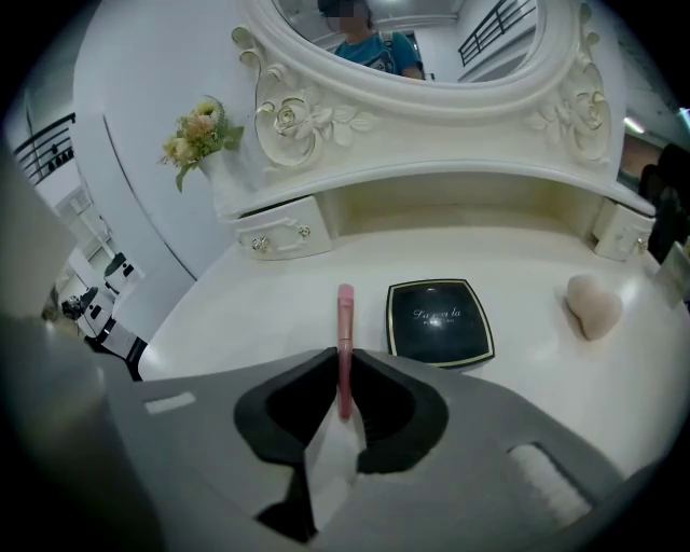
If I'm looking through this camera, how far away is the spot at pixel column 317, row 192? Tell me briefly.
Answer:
6.8 inches or so.
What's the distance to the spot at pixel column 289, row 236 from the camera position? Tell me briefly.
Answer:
Maybe 7.9 inches.
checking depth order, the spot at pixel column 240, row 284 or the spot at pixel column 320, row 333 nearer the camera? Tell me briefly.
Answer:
The spot at pixel column 320, row 333, by the look of it.
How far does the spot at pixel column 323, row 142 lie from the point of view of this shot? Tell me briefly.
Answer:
About 8.9 inches from the camera.
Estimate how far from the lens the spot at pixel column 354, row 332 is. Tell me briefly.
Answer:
4.9 inches, roughly.
